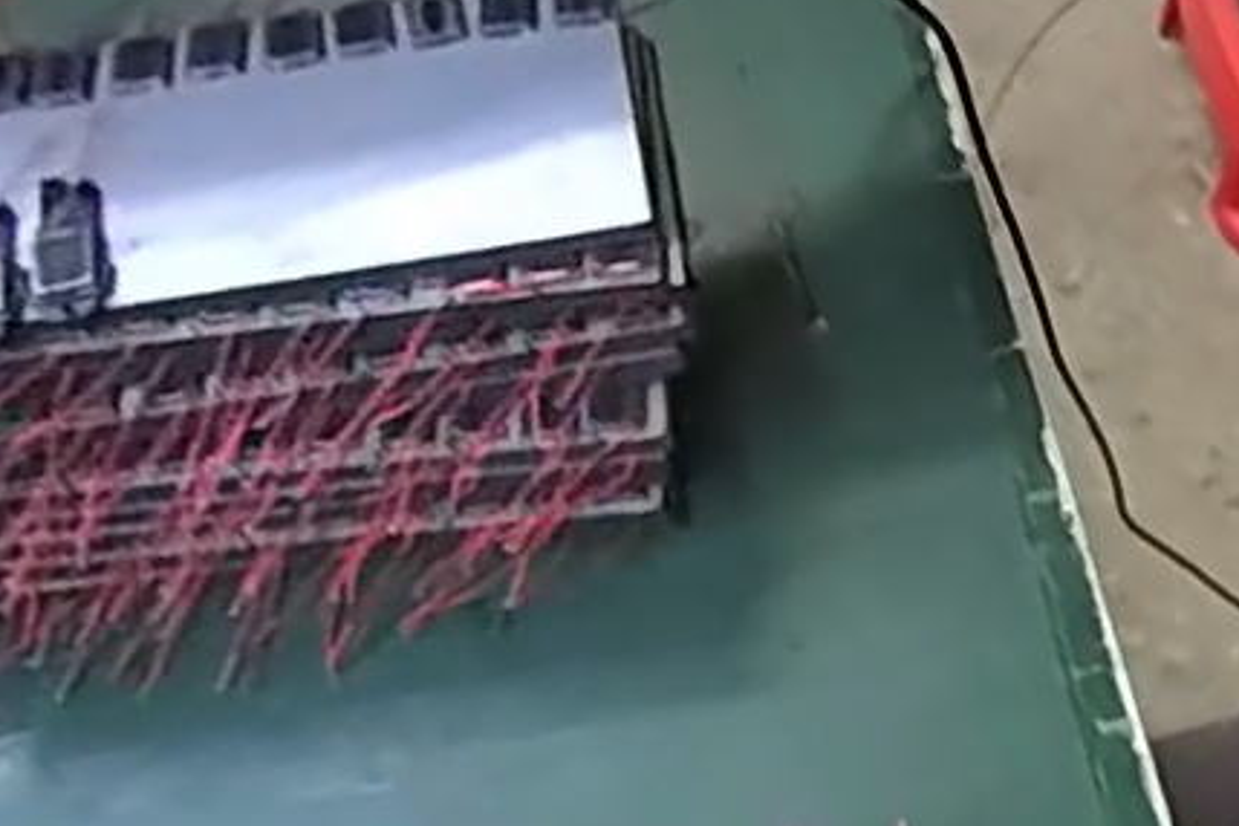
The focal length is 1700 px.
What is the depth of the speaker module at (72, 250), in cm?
34.9
